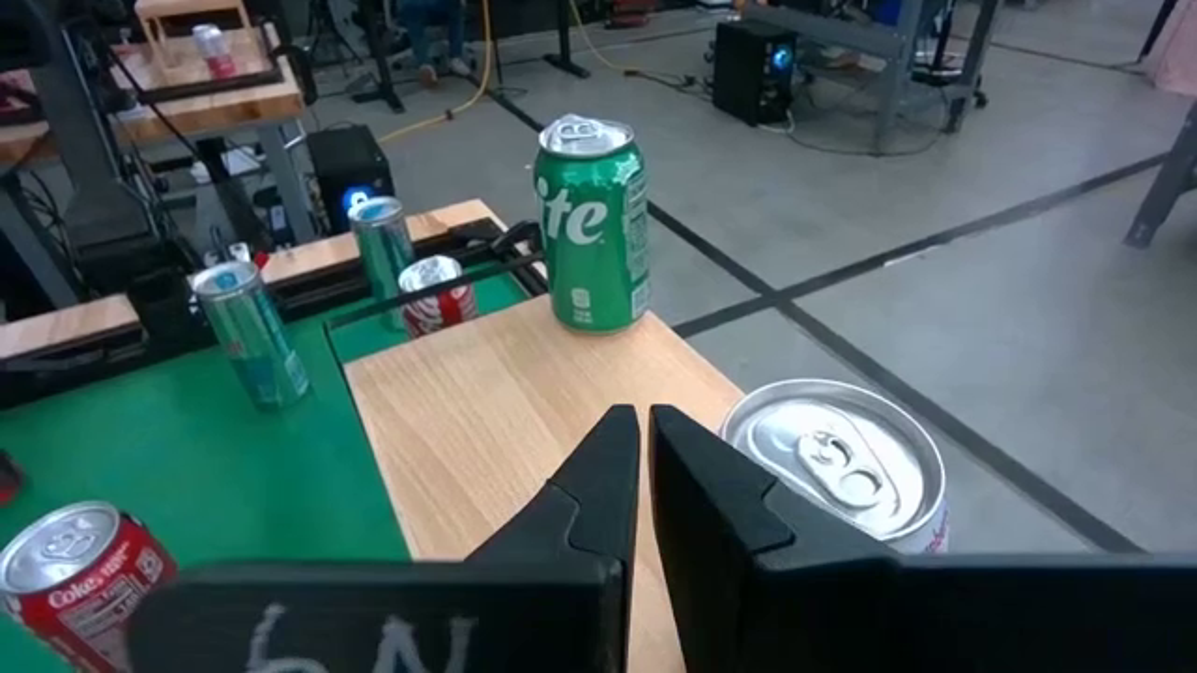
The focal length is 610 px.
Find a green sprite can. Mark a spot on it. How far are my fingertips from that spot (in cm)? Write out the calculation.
Where the fingertips would meet: at (655, 435), depth ≈ 10.9 cm
Green sprite can: at (591, 180), depth ≈ 33.1 cm
Ahead = object depth - fingertip depth = 33.1 - 10.9 = 22.2 cm
Right of the fingertips ≈ -1.3 cm
Down from the fingertips ≈ -10.1 cm
Straight-line distance = √(ahead² + right² + down²) = √(22.2² + (-1.3)² + (-10.1)²) = 24.4 cm
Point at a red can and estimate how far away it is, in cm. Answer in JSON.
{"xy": [85, 561], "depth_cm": 31.1}
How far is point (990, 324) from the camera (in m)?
1.951
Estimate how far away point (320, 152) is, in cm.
211.9
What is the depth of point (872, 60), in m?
3.544
